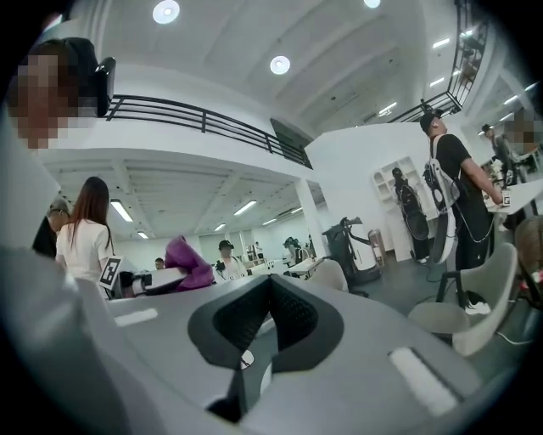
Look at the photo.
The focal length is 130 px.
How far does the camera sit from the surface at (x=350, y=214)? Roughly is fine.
Roughly 2.79 m.
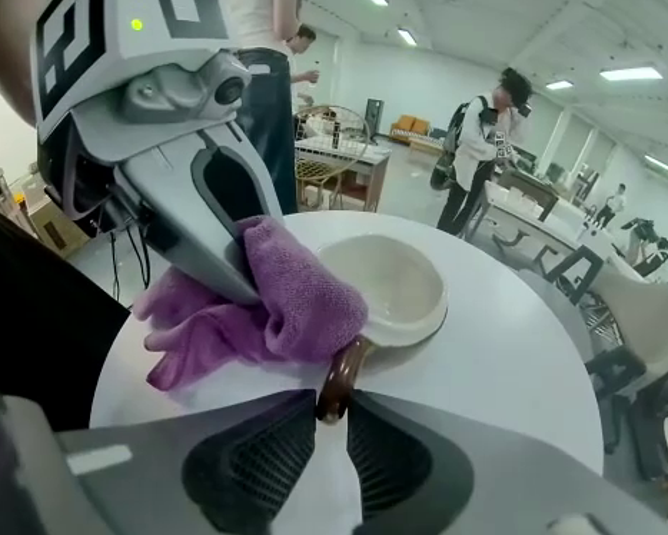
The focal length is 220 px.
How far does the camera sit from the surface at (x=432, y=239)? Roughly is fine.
Roughly 0.32 m.
